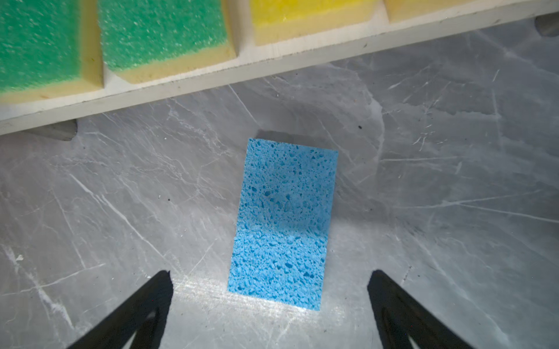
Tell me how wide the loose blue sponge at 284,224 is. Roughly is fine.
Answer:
approximately 7 centimetres
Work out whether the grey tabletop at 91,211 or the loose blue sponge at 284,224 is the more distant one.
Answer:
the grey tabletop
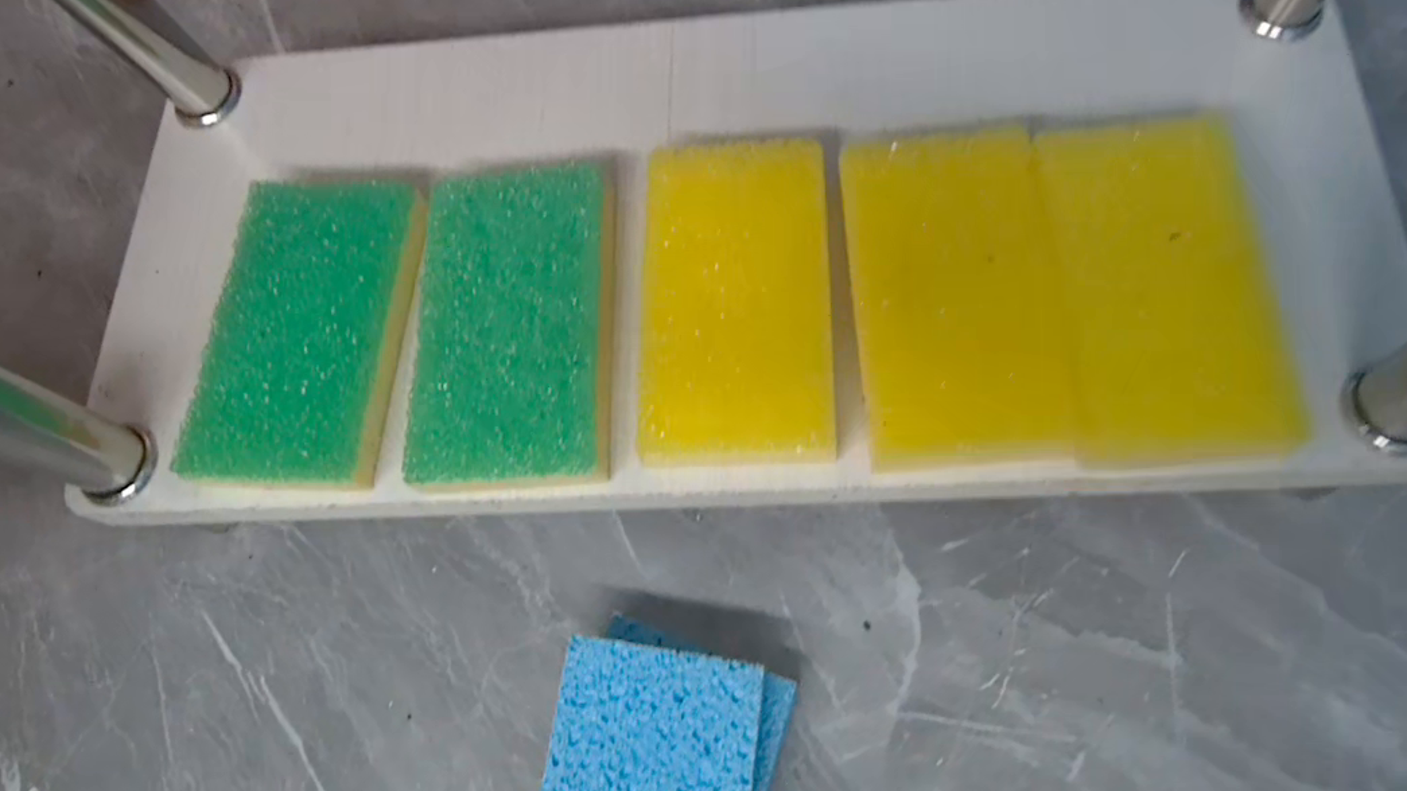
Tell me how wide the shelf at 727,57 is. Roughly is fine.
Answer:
approximately 20 centimetres
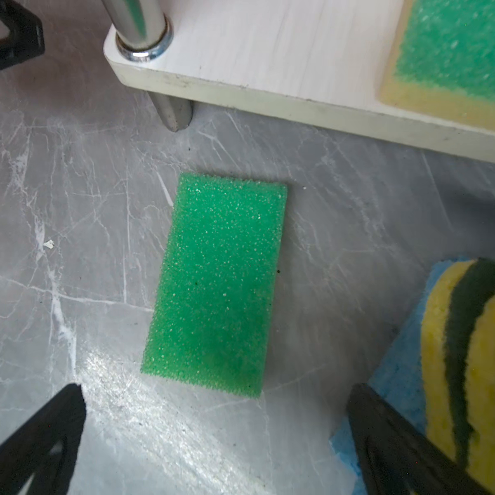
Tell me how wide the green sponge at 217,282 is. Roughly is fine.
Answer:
approximately 7 centimetres
